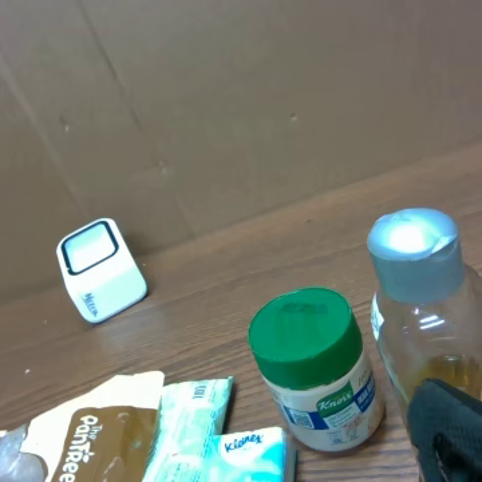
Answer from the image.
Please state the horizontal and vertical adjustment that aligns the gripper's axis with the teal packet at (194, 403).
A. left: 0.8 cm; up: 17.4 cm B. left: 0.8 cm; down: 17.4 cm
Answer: B
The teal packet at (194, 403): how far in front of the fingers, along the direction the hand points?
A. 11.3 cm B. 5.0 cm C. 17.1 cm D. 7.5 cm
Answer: C
